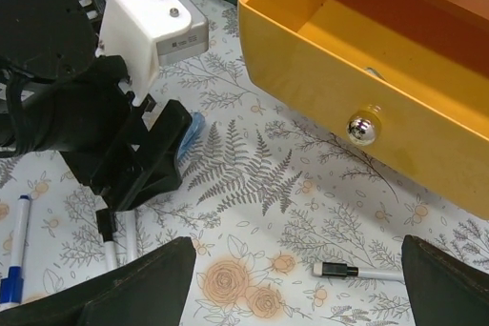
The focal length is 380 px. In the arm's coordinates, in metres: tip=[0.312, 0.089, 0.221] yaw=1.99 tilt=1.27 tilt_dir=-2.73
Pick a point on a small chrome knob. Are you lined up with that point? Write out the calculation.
Small chrome knob: pixel (362, 127)
Spot straight below the gripper: (293, 306)
Gap right in the image ≈ 0.043 m
Gap up in the image ≈ 0.097 m
Image right, in the arm's axes = (cos(yaw), sin(yaw)) = (cos(1.99), sin(1.99)) = (-0.407, 0.913)
Image up, in the arm's axes = (-sin(yaw), cos(yaw)) = (-0.913, -0.407)
Move = gap right × image right + gap up × image up = 0.043 × (-0.407, 0.913) + 0.097 × (-0.913, -0.407) = (-0.106, 0.000) m
Goal = tip + move = (0.312, 0.089) + (-0.106, 0.000) = (0.206, 0.089) m
Distance to move = √((-0.106)² + 0.000²) = 0.106 m
Lined up (within 0.02 m)? 0.106 ≥ 0.02, so no
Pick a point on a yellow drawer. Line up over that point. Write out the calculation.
Yellow drawer: pixel (478, 108)
Spot straight below the gripper: (293, 306)
Gap right in the image ≈ 0.148 m
Gap up in the image ≈ 0.144 m
Image right, in the arm's axes = (cos(yaw), sin(yaw)) = (cos(1.99), sin(1.99)) = (-0.407, 0.913)
Image up, in the arm's axes = (-sin(yaw), cos(yaw)) = (-0.913, -0.407)
Move = gap right × image right + gap up × image up = 0.148 × (-0.407, 0.913) + 0.144 × (-0.913, -0.407) = (-0.192, 0.077) m
Goal = tip + move = (0.312, 0.089) + (-0.192, 0.077) = (0.120, 0.166) m
Distance to move = √((-0.192)² + 0.077²) = 0.207 m
Lined up already (within 0.02 m)? 0.207 ≥ 0.02, so no
